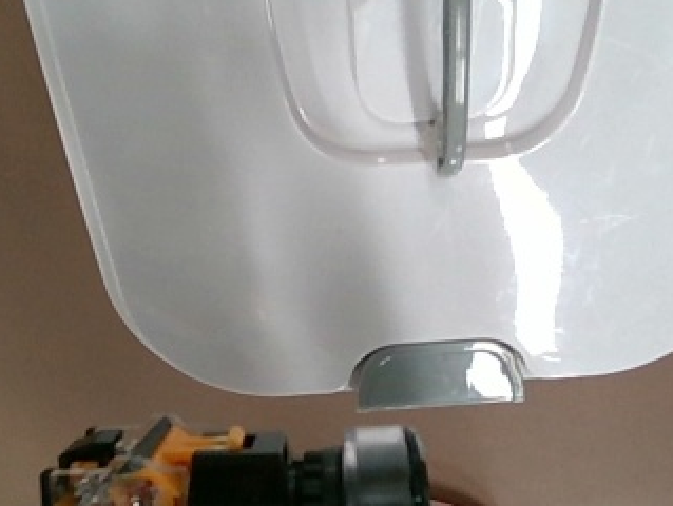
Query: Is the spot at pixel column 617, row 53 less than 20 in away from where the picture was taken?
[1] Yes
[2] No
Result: 1
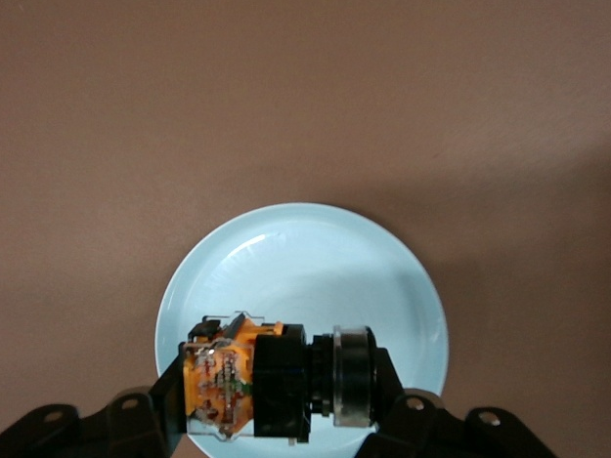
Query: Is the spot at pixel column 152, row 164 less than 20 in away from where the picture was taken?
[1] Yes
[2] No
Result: 1
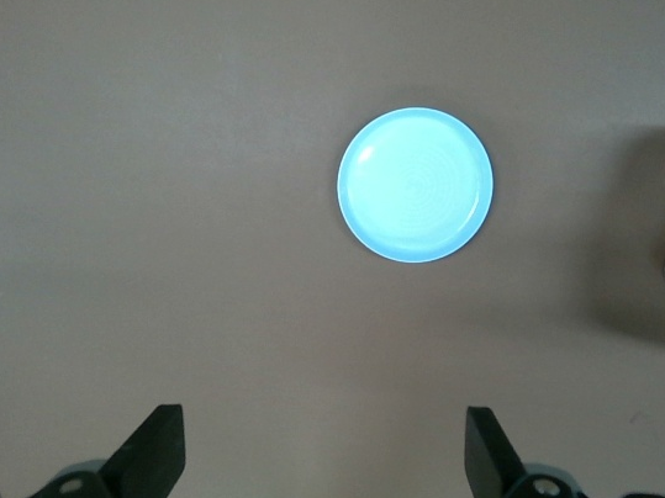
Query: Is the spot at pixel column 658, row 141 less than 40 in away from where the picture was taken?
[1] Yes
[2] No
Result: 1
